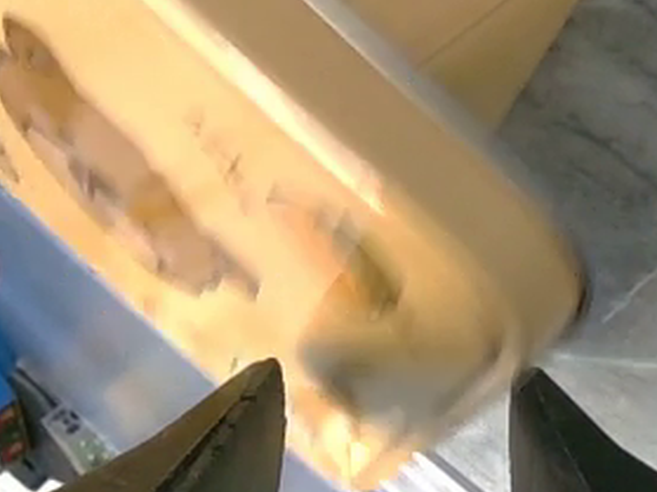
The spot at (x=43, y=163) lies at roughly 17.1 cm from the camera.
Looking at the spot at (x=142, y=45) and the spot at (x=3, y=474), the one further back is the spot at (x=3, y=474).
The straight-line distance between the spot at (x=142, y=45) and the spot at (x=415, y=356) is 5.0 cm.
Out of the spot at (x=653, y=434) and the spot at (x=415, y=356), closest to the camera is the spot at (x=415, y=356).
